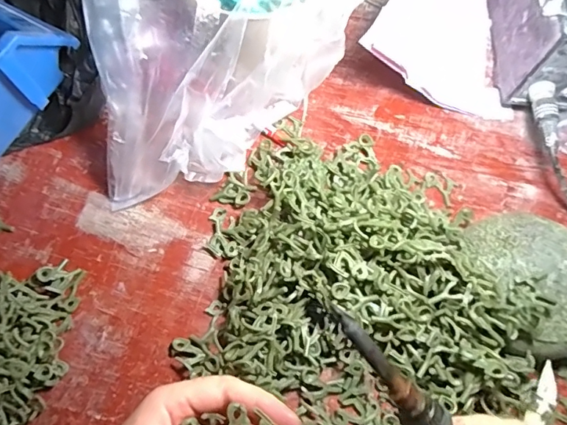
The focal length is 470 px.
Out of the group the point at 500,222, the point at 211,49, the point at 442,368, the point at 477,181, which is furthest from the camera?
the point at 477,181

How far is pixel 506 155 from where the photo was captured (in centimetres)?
44.1

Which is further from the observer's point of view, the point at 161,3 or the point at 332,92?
the point at 332,92

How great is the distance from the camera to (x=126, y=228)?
379 millimetres

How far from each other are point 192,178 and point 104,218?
82mm

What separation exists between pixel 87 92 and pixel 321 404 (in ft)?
1.007

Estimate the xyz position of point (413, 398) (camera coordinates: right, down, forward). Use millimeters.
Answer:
(60, 89, 241)

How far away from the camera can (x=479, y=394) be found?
0.338 meters

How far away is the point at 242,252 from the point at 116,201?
0.379 ft

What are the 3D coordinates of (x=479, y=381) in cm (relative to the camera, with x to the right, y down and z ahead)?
(12.6, 11.1, 33.6)

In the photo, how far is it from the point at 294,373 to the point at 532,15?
0.345m

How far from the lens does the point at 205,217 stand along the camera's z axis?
0.391 metres

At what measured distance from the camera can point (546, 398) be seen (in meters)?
0.271

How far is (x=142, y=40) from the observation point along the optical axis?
317 mm

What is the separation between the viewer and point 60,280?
0.349 meters

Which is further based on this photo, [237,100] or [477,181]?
[477,181]

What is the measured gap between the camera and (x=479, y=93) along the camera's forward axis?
456mm

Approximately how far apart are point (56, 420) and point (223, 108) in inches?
10.28

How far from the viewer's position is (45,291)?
0.349 metres

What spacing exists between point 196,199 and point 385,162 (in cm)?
16.8

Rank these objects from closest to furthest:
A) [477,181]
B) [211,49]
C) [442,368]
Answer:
1. [211,49]
2. [442,368]
3. [477,181]

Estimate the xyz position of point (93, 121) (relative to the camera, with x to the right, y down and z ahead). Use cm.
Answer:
(-17.2, -8.3, 39.9)

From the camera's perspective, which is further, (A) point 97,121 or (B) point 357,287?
(A) point 97,121
